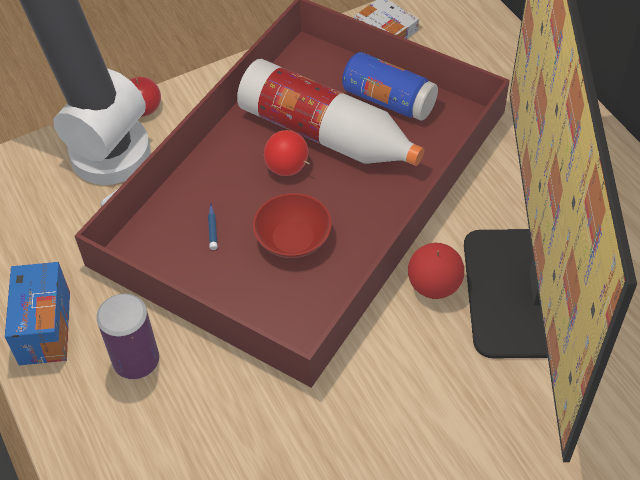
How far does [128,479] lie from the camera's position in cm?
138.2

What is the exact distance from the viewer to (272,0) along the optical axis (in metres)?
3.132

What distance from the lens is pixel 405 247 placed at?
1.573m

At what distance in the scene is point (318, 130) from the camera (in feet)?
5.448

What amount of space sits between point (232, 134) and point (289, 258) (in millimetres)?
270

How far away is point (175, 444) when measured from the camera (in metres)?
1.410

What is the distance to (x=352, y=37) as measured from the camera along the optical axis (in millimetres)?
1818

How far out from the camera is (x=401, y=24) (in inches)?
72.74

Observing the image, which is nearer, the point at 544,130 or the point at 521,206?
the point at 544,130

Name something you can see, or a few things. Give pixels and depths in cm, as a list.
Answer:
- bowl [292, 225]: 161.6 cm
- monitor [560, 224]: 127.6 cm

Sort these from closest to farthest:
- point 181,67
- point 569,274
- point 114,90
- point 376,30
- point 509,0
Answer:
point 569,274, point 114,90, point 376,30, point 509,0, point 181,67

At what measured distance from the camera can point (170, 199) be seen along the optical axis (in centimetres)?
165.8

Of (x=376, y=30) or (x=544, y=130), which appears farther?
(x=376, y=30)

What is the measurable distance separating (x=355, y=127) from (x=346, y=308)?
0.326 metres

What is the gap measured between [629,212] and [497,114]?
264 millimetres

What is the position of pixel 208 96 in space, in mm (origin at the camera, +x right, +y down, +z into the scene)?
(-177, -228, 1689)

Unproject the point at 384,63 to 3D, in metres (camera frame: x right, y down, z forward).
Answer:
(0.105, -0.288, 1.733)

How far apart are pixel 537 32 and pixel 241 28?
5.793 feet
